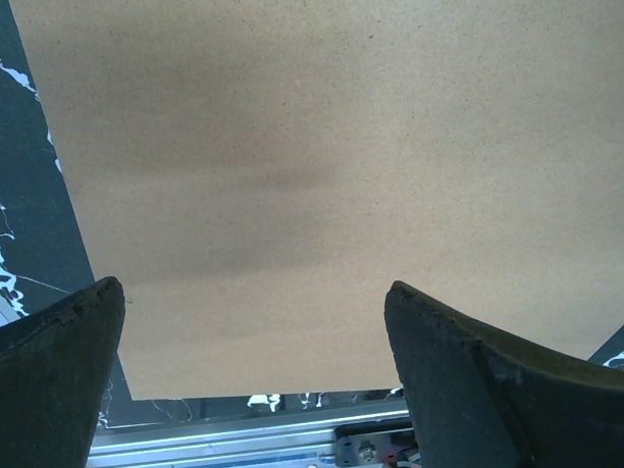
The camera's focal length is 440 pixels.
How far is the spot at (142, 27) from where the picture was taken, in cm? Use a full sentence.
The photo places the spot at (142, 27) at a depth of 12.9 cm.

How far is the spot at (481, 126) from where the picture was taken, in cm? Use a full sentence.
The photo places the spot at (481, 126) at a depth of 17.7 cm.

How far is the spot at (38, 223) from where the picture was taken, in cm? Use a full sentence.
The photo places the spot at (38, 223) at a depth of 17.3 cm.

